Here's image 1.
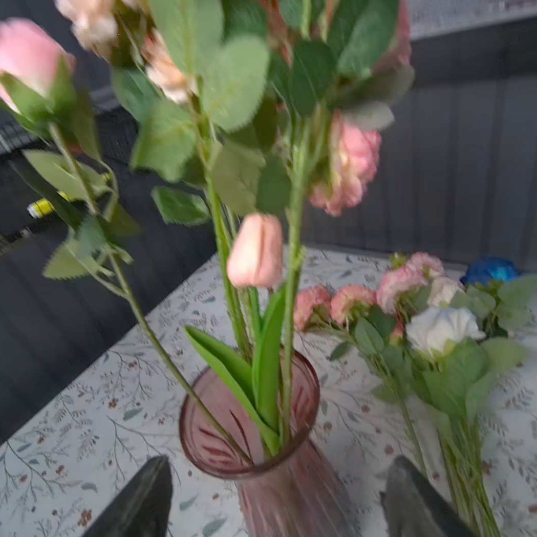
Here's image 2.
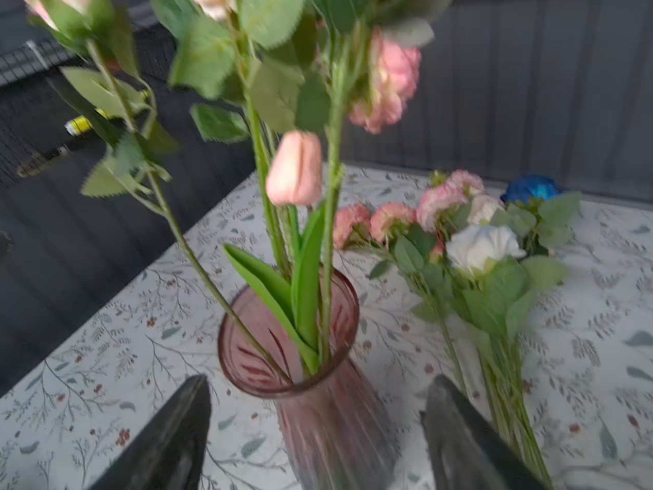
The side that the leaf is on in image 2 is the left.
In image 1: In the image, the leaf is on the left.
